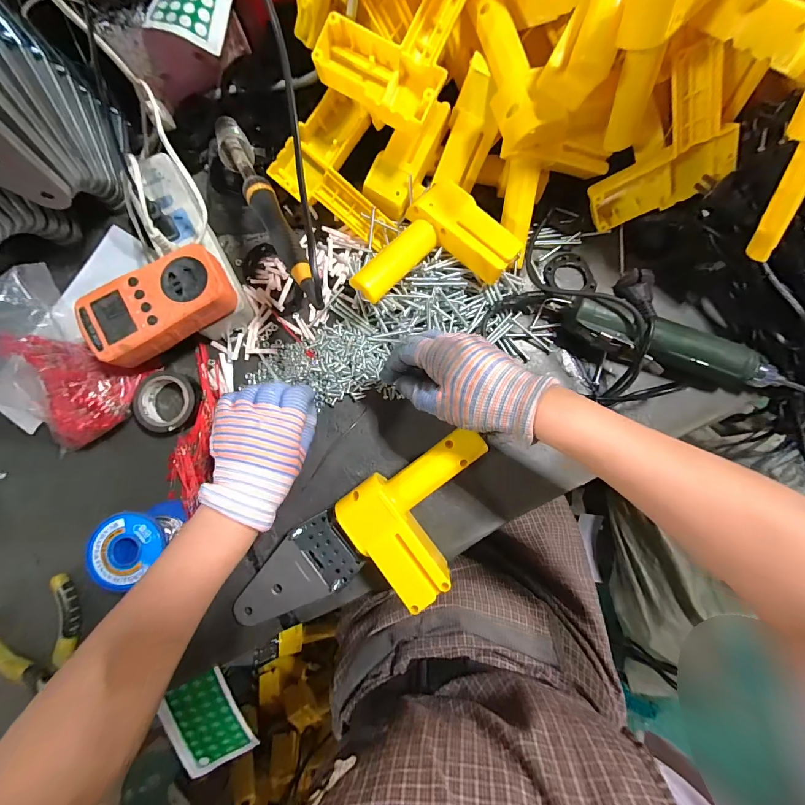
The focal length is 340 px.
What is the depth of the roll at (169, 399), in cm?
34.3
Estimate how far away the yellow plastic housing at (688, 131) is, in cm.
31.5
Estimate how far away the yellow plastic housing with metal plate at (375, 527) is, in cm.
31.5
